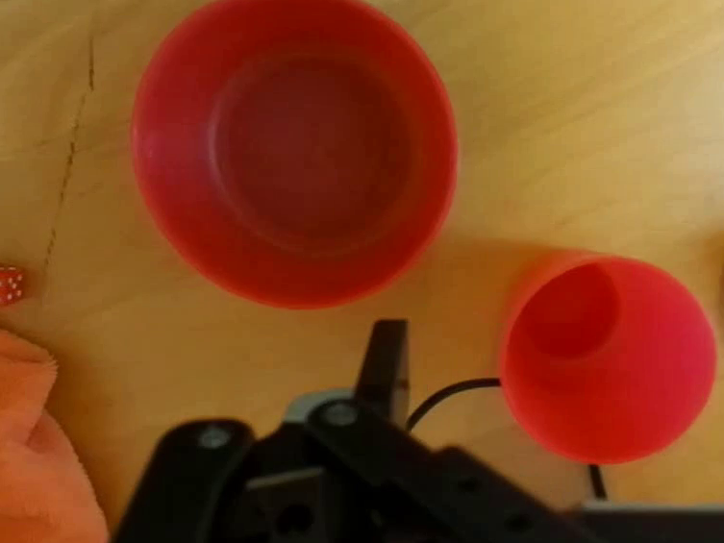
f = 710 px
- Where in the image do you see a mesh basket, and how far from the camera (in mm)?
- I don't see a mesh basket.
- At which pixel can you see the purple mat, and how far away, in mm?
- The camera can't see the purple mat from here.
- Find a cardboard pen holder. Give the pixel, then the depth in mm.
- I'd need a view that shows the cardboard pen holder, and this one doesn't.
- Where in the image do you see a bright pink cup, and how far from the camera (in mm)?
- (611, 360), 309 mm
